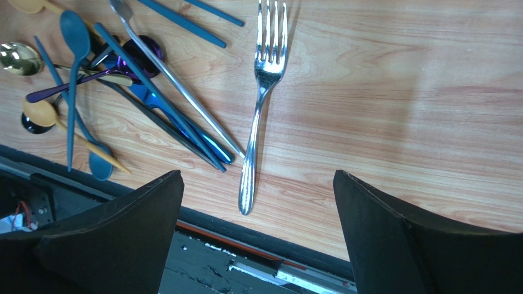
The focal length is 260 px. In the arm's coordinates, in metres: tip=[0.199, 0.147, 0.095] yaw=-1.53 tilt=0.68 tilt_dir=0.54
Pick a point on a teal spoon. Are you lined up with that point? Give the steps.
Teal spoon: pixel (75, 33)
Where the gripper would land if lowered straight down: (294, 137)
Error right in the picture ≈ -0.225 m
Error up in the picture ≈ 0.093 m
Picture right, in the arm's axes = (cos(yaw), sin(yaw)) = (cos(-1.53), sin(-1.53)) = (0.041, -0.999)
Picture up, in the arm's axes = (-sin(yaw), cos(yaw)) = (0.999, 0.041)
Move = error right · picture right + error up · picture up = -0.225 · (0.041, -0.999) + 0.093 · (0.999, 0.041) = (0.084, 0.229) m
Goal = tip + move = (0.199, 0.147) + (0.084, 0.229) = (0.283, 0.376) m
Distance to move = √(0.084² + 0.229²) = 0.244 m
Lined up (within 0.02 m)? 0.244 ≥ 0.02, so no
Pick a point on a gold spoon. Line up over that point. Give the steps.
Gold spoon: pixel (21, 60)
Where the gripper would land if lowered straight down: (294, 137)
Error right in the picture ≈ -0.324 m
Error up in the picture ≈ 0.069 m
Picture right, in the arm's axes = (cos(yaw), sin(yaw)) = (cos(-1.53), sin(-1.53)) = (0.041, -0.999)
Picture up, in the arm's axes = (-sin(yaw), cos(yaw)) = (0.999, 0.041)
Move = error right · picture right + error up · picture up = -0.324 · (0.041, -0.999) + 0.069 · (0.999, 0.041) = (0.056, 0.327) m
Goal = tip + move = (0.199, 0.147) + (0.056, 0.327) = (0.255, 0.474) m
Distance to move = √(0.056² + 0.327²) = 0.332 m
Lined up already (within 0.02 m)? 0.332 ≥ 0.02, so no
